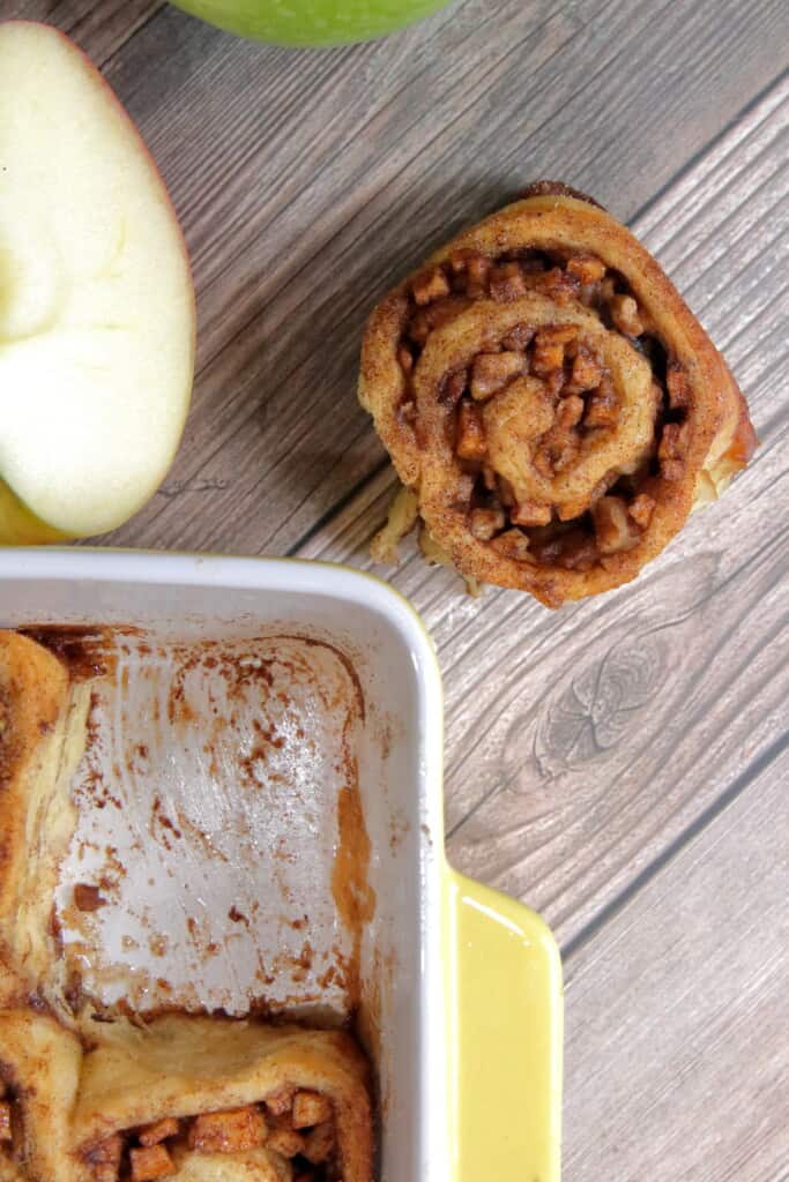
Any idea how wide the apple pie cinnamon roll near (548, 402) is? Tell me briefly.
Answer:
Roughly 72 mm.
How far off is the apple pie cinnamon roll near (548, 402) from whoever took this picture? Tell me briefly.
Answer:
Roughly 327 mm from the viewpoint.
